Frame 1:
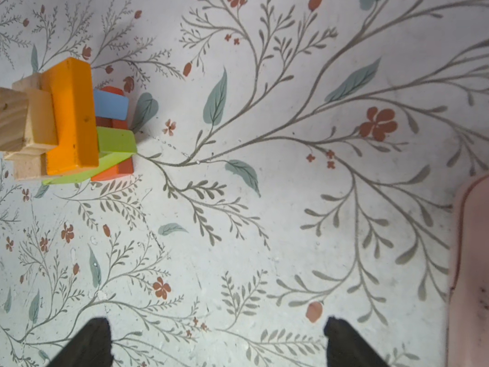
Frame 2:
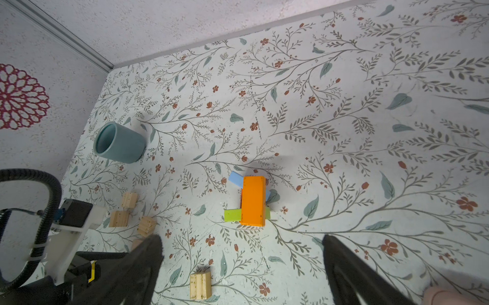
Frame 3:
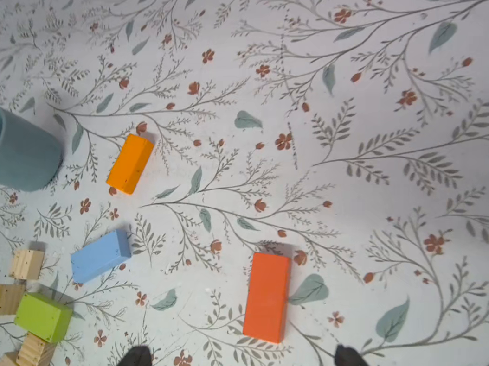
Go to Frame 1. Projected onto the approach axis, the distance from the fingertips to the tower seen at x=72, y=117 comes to 4 inches.
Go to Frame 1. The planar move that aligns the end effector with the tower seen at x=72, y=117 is 3 inches left and 1 inch up.
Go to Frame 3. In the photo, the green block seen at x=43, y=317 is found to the left of the gripper.
